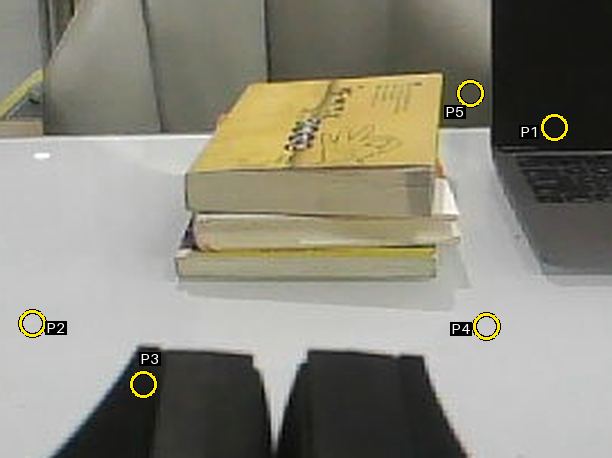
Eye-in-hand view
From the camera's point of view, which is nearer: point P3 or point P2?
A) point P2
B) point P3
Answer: B
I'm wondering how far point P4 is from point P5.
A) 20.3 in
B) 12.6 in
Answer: A
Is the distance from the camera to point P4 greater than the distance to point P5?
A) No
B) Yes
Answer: A
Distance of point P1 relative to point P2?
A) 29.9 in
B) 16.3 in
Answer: B
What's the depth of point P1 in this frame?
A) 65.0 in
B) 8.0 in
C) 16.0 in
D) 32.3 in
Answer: D
